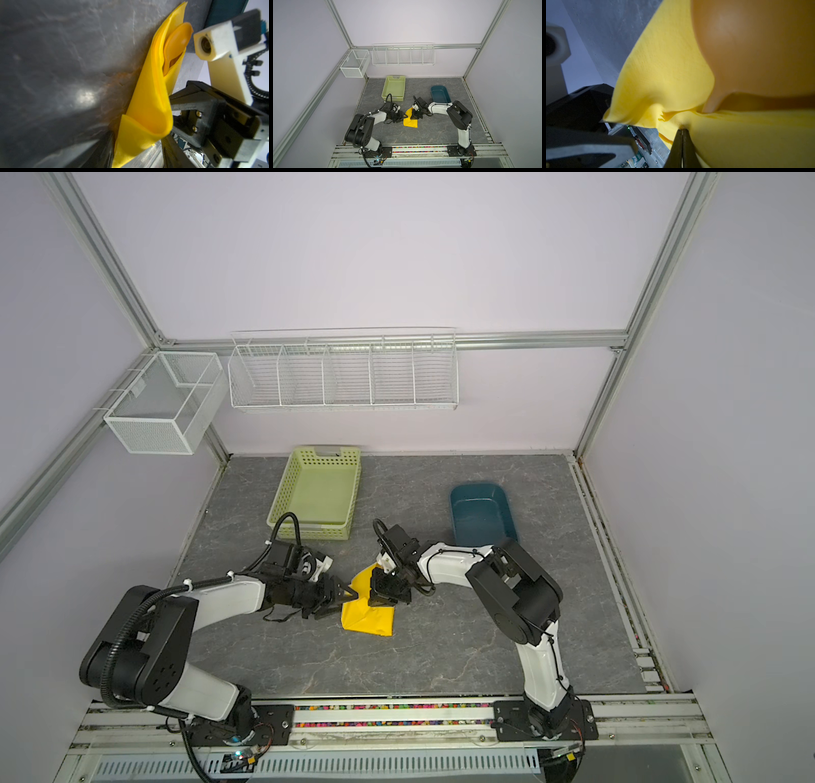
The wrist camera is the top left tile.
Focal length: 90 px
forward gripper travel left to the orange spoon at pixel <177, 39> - 2.5 in
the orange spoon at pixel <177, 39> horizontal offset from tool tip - 2.0 in to the right
